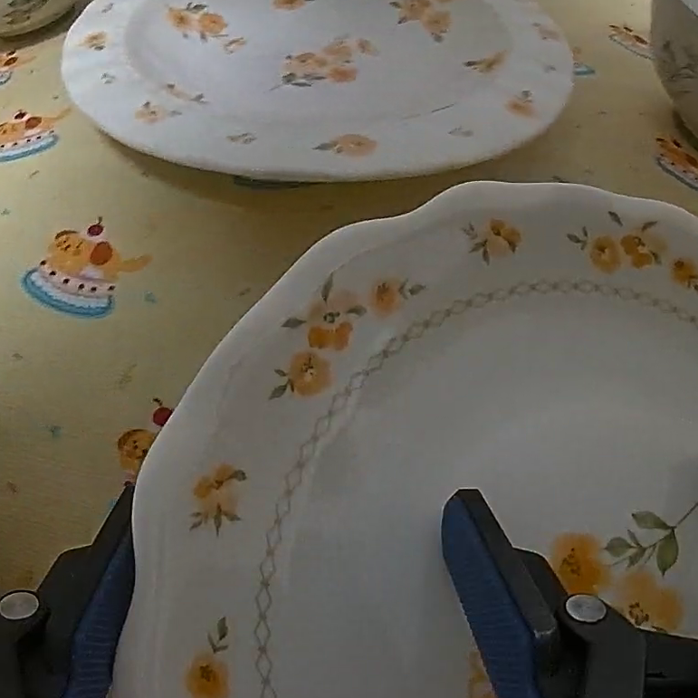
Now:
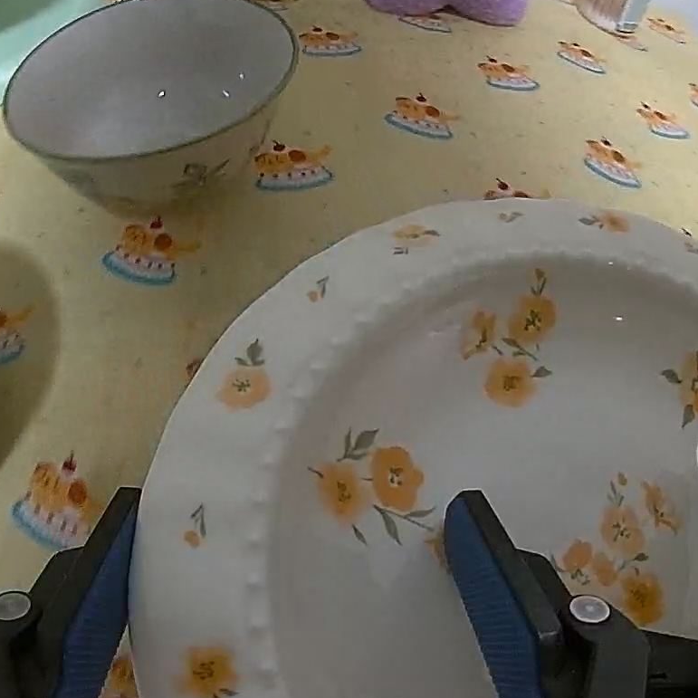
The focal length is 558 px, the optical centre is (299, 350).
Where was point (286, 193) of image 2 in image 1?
hidden
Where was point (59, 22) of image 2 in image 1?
out of view
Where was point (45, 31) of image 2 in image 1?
out of view
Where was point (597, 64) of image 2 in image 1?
out of view
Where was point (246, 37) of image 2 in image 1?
out of view
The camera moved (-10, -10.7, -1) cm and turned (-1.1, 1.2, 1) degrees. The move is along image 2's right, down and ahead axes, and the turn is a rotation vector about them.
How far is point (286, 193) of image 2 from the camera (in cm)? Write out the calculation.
Match in image 1: hidden, so can't triangulate
Estimated depth ≈ 25.6 cm
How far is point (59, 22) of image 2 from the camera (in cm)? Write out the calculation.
Match in image 1: out of view, so can't triangulate
Estimated depth ≈ 30.8 cm
